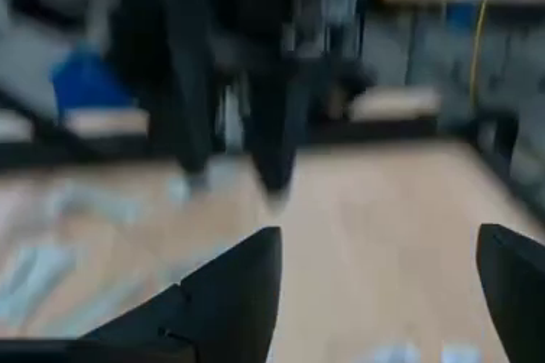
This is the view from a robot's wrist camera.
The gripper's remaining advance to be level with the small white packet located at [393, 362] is 183 mm.
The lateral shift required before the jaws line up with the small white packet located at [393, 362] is 35 mm right.
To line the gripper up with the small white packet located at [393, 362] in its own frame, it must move 209 mm down.
